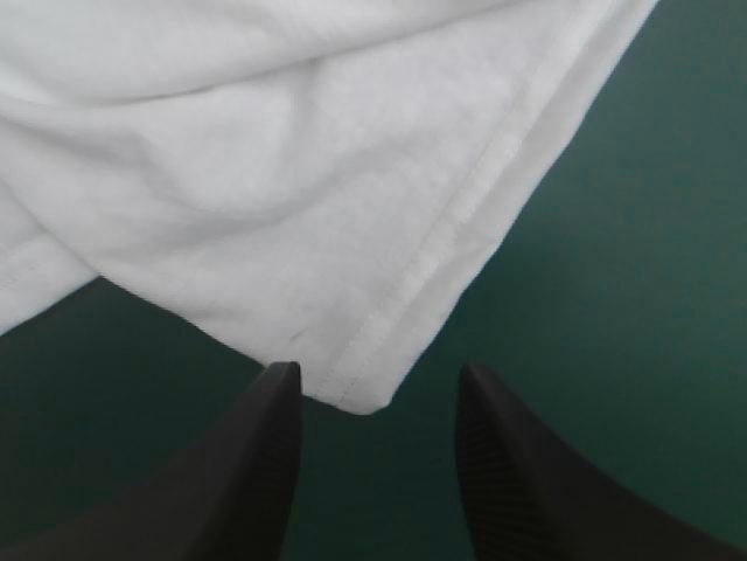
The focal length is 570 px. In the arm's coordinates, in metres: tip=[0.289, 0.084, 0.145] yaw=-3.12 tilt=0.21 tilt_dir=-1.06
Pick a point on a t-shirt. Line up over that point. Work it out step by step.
T-shirt: at (293, 175)
Spot straight below the gripper: (396, 320)
Gap right in the picture ≈ -0.033 m
Gap up in the picture ≈ 0.046 m
Picture right, in the arm's axes = (cos(yaw), sin(yaw)) = (cos(-3.12), sin(-3.12)) = (-1.000, -0.022)
Picture up, in the arm's axes = (-sin(yaw), cos(yaw)) = (0.022, -1.000)
Move = gap right · picture right + gap up · picture up = -0.033 · (-1.000, -0.022) + 0.046 · (0.022, -1.000) = (0.034, -0.045) m
Goal = tip + move = (0.289, 0.084) + (0.034, -0.045) = (0.323, 0.039) m
Length of the move = √(0.034² + (-0.045)²) = 0.056 m
Lined up before the move (within 0.02 m)? 0.056 ≥ 0.02, so no
